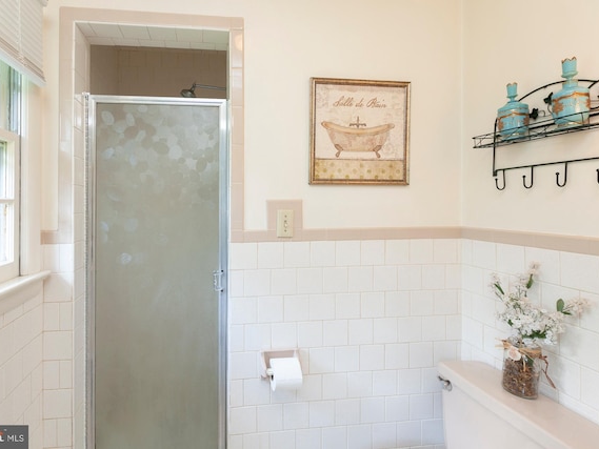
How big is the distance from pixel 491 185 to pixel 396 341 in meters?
0.81

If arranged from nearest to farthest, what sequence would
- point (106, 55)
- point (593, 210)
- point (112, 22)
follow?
point (593, 210), point (112, 22), point (106, 55)

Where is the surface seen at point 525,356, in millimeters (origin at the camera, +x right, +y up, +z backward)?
(772, -453, -1253)

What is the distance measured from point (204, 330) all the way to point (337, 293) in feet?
2.09

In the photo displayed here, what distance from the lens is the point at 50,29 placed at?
1449 millimetres

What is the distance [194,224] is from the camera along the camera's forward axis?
1650mm

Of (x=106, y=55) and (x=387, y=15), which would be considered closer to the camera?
(x=387, y=15)

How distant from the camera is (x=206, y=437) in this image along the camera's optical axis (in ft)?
5.46

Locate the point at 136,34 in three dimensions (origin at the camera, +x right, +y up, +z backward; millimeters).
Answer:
(-712, 831, -1566)

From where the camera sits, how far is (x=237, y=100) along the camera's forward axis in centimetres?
156

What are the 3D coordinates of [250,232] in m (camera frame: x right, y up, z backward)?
(-0.22, -0.04, -1.58)

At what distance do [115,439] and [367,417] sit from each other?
115cm

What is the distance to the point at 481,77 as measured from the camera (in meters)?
1.60

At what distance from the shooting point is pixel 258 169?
5.20 feet

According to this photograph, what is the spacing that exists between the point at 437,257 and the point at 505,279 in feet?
1.01

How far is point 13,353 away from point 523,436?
1.73m

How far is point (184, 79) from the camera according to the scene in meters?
2.56

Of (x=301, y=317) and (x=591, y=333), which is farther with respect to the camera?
(x=301, y=317)

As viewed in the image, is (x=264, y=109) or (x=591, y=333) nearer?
(x=591, y=333)

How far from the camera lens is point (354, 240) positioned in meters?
1.65

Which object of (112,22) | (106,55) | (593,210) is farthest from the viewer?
(106,55)

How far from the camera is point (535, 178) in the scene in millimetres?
1341

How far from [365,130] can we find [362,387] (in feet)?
3.84
